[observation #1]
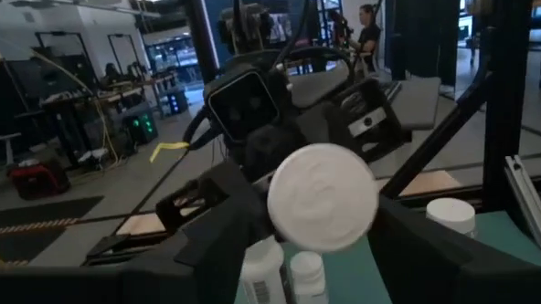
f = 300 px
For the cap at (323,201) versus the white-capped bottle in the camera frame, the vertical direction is up.
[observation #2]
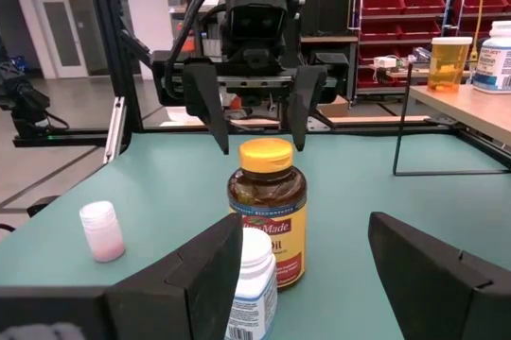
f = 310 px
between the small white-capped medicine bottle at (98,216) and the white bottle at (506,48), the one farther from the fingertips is the white bottle.
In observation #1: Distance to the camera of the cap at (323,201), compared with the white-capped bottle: closer.
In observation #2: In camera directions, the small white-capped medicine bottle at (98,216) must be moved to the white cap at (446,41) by 398 mm to the right, 211 mm up and 62 mm forward.
